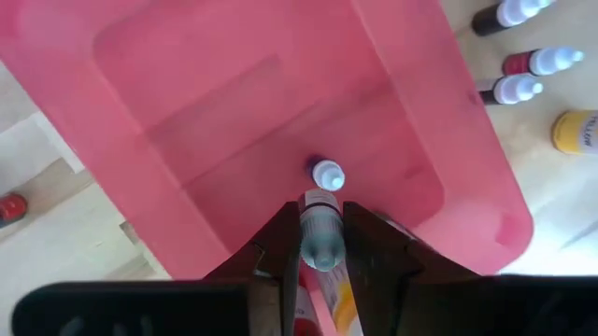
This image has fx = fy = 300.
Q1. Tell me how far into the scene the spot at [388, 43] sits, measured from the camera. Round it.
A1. It's roughly 21 cm from the lens.

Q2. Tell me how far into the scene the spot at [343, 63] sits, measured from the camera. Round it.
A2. It's roughly 21 cm from the lens.

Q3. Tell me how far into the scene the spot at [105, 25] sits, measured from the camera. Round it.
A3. It's roughly 19 cm from the lens.

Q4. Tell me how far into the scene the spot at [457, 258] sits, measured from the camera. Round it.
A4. It's roughly 25 cm from the lens.

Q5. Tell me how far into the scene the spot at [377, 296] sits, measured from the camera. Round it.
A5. It's roughly 7 cm from the lens.

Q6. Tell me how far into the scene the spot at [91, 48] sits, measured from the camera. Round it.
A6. It's roughly 19 cm from the lens.

